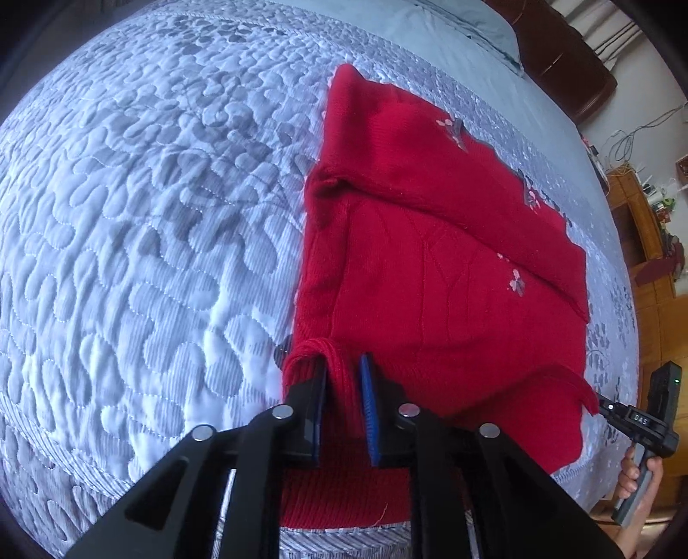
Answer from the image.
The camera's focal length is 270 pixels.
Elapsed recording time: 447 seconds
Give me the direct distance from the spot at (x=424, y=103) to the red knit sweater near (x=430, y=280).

around 0.246 m

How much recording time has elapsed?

The elapsed recording time is 447 seconds.

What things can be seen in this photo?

A red knit garment on a quilted bed, black gripper arms, a hand holding a black device, and wooden furniture in the background.

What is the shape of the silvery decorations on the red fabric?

Small flowers with petals

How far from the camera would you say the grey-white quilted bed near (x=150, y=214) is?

around 0.115 m

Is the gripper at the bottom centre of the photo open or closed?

Slightly open

